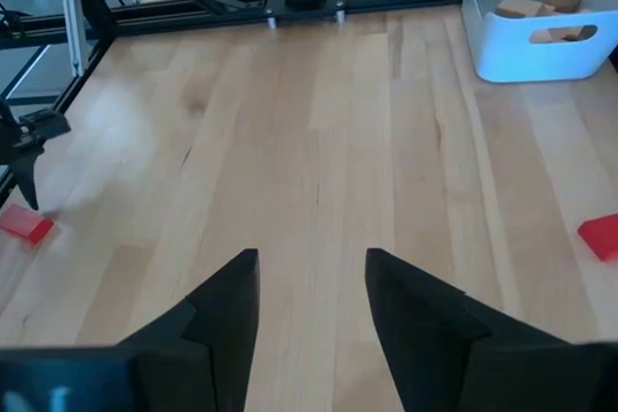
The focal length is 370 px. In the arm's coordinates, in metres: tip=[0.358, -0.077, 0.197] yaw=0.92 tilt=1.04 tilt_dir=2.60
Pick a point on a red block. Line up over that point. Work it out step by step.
Red block: pixel (617, 235)
Spot straight below the gripper: (346, 403)
Error right in the image ~ 0.224 m
Error up in the image ~ 0.109 m
Image right, in the arm's axes = (cos(yaw), sin(yaw)) = (cos(0.92), sin(0.92)) = (0.606, 0.796)
Image up, in the arm's axes = (-sin(yaw), cos(yaw)) = (-0.796, 0.606)
Move = error right * image right + error up * image up = 0.224 * (0.606, 0.796) + 0.109 * (-0.796, 0.606) = (0.049, 0.244) m
Target = tip + move = (0.358, -0.077) + (0.049, 0.244) = (0.407, 0.167) m
Distance to move = sqrt(0.049**2 + 0.244**2) = 0.249 m
Lined up already (within 0.02 m)? 0.249 >= 0.02, so no
